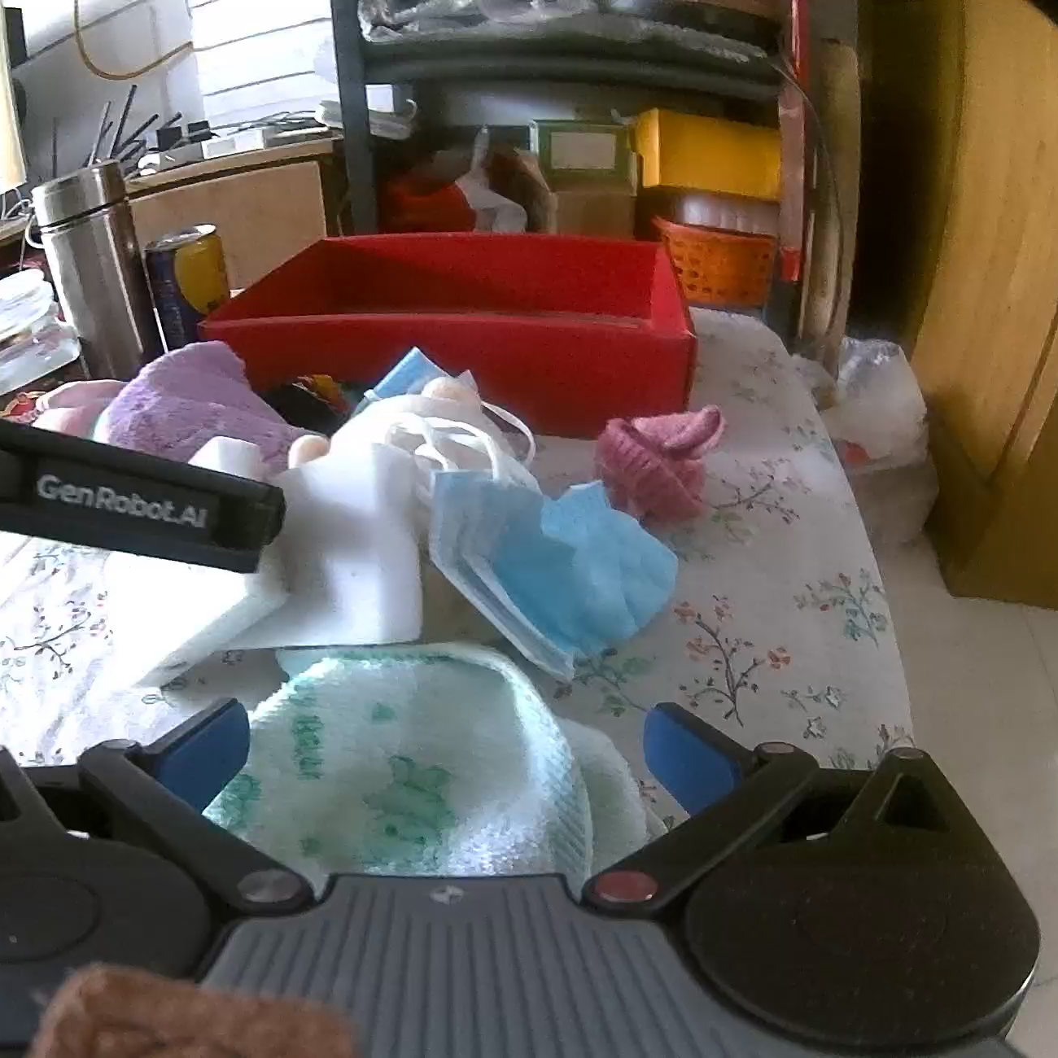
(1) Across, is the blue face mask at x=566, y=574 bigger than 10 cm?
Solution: no
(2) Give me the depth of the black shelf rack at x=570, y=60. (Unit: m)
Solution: about 0.518 m
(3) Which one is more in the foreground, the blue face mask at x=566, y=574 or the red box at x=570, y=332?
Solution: the blue face mask
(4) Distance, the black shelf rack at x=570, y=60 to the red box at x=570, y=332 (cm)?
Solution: about 53.7 cm
